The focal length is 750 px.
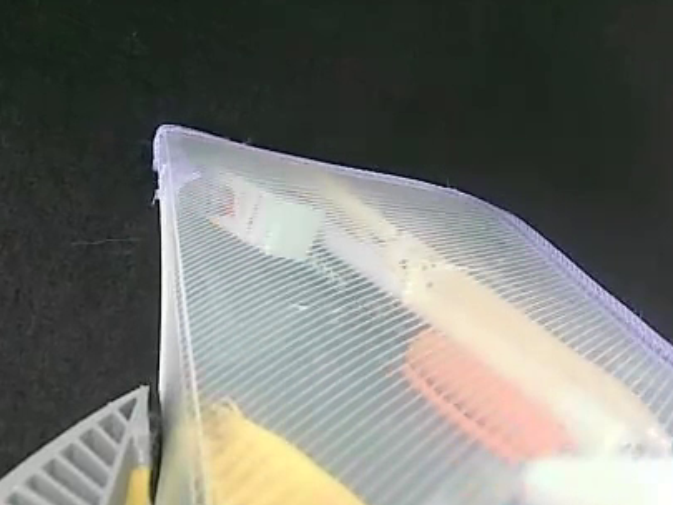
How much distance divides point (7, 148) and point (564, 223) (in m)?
0.222

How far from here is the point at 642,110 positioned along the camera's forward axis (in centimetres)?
33.0

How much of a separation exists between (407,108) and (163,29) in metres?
0.101

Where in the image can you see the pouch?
(359,331)

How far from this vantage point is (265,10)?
302 mm

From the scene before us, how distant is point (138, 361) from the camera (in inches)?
10.92

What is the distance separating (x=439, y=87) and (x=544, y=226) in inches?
2.78

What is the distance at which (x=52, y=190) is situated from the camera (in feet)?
0.910

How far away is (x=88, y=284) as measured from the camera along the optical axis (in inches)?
10.89

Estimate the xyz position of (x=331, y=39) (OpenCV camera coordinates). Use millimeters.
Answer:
(-2, -85, 306)

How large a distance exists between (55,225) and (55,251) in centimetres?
1.0

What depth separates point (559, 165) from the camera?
1.051 feet

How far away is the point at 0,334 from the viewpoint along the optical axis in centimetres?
26.8

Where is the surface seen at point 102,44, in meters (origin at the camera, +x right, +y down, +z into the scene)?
(-0.090, -0.080, 0.287)

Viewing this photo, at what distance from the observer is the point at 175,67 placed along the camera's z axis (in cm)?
29.2
